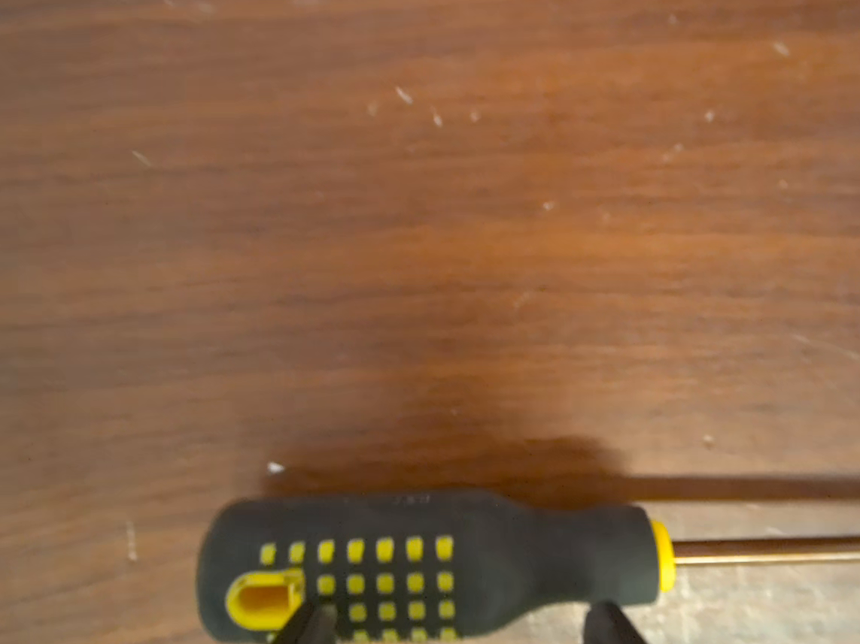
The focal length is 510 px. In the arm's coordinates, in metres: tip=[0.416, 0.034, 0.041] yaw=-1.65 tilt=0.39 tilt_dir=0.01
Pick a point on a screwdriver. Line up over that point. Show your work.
Screwdriver: at (418, 566)
Going straight down, the gripper lands at: (453, 610)
Error right in the picture ≈ -0.006 m
Error up in the picture ≈ 0.010 m
Picture right, in the arm's axes = (cos(yaw), sin(yaw)) = (cos(-1.65), sin(-1.65)) = (-0.079, -0.997)
Picture up, in the arm's axes = (-sin(yaw), cos(yaw)) = (0.997, -0.079)
Move = error right × picture right + error up × picture up = -0.006 × (-0.079, -0.997) + 0.010 × (0.997, -0.079) = (0.010, 0.005) m
Goal = tip + move = (0.416, 0.034) + (0.010, 0.005) = (0.426, 0.039) m
Distance to move = √(0.010² + 0.005²) = 0.011 m
Already lined up (within 0.02 m)? 0.011 < 0.02, so yes
